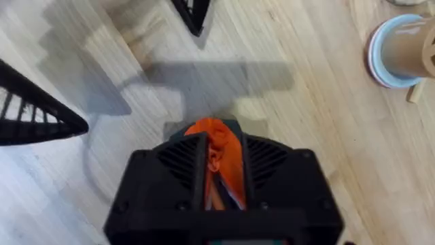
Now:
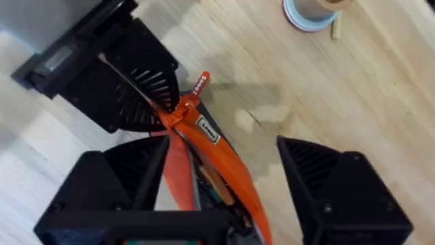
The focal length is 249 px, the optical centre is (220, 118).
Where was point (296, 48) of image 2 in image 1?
[365, 101]
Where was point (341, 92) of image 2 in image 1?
[397, 164]
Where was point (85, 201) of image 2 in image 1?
on the gripper
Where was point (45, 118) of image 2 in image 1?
hidden
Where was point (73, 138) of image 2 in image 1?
[76, 141]
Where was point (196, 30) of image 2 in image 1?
[258, 50]
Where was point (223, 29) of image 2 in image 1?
[290, 58]
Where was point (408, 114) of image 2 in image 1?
out of view
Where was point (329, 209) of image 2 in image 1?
on the gripper
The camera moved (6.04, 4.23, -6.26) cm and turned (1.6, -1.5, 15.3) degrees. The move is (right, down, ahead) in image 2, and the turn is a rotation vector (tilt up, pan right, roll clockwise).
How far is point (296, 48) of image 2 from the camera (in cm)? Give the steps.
Match in image 1: (365, 101)
Lens distortion: small
Corrected for the turn = (365, 101) rotated by (-1.6, 1.5, -15.3) degrees = (364, 69)
Disparity in x = 364 - 296 = 68 px
Pixels from centre = 364 - 220 = 144 px
Depth = (focal length · move right - pixels from centre · move ahead) / disparity = (249 · 6.04 - 144 · (-6.26)) / 68 = (1503.96 - (-901.44)) / 68 = 2405.4 / 68 = 35.4 cm
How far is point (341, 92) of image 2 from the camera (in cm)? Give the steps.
Match in image 1: (397, 164)
Lens distortion: small
Corrected for the turn = (397, 164) rotated by (-1.6, 1.5, -15.3) degrees = (414, 122)
Disparity in x = 414 - 341 = 73 px
Pixels from centre = 414 - 220 = 194 px
Depth = (focal length · move right - pixels from centre · move ahead) / disparity = (249 · 6.04 - 194 · (-6.26)) / 73 = (1503.96 - (-1214.44)) / 73 = 2718.4 / 73 = 37.2 cm
